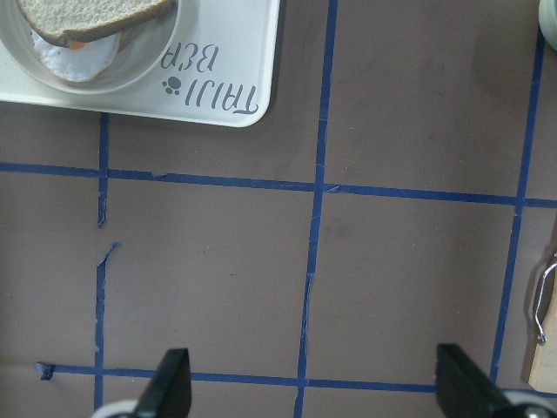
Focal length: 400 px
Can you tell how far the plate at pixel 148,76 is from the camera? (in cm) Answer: 44.5 cm
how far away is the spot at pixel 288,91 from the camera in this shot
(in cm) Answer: 45.1 cm
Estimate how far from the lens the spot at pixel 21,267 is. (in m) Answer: 0.465 m
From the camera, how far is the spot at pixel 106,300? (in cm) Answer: 47.4 cm
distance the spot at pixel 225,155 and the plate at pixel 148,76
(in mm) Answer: 120 mm
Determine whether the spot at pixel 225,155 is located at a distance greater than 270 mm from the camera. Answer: Yes
